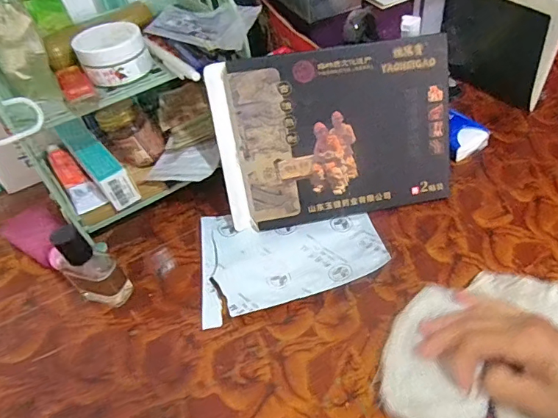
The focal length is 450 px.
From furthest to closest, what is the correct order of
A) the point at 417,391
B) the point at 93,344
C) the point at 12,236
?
the point at 12,236 > the point at 93,344 > the point at 417,391

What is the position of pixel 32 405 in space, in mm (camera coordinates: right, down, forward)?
(-189, 153, 382)

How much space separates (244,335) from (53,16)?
13.24 inches

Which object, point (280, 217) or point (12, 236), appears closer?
point (280, 217)

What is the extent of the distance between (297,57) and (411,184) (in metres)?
0.171

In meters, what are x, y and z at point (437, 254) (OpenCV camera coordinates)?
(0.153, 0.044, 0.418)

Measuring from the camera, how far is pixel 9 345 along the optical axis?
42.5cm

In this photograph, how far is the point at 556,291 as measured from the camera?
36.4cm

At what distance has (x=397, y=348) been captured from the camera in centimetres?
35.1

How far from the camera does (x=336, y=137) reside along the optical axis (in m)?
0.427

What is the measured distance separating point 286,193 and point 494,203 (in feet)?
0.715

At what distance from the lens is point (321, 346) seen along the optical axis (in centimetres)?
37.6

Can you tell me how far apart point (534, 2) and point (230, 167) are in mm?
377

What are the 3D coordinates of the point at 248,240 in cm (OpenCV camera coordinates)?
(-2.9, 3.2, 45.8)

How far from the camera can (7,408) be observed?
0.385 metres

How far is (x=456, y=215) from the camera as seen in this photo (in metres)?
0.446

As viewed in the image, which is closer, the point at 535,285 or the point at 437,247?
the point at 535,285

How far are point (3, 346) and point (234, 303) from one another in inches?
7.94

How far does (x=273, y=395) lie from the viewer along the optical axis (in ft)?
1.168

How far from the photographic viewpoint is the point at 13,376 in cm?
40.3

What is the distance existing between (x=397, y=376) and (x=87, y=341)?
0.264 m

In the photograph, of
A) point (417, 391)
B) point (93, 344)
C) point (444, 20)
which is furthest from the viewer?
point (444, 20)

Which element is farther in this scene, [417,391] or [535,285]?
[535,285]
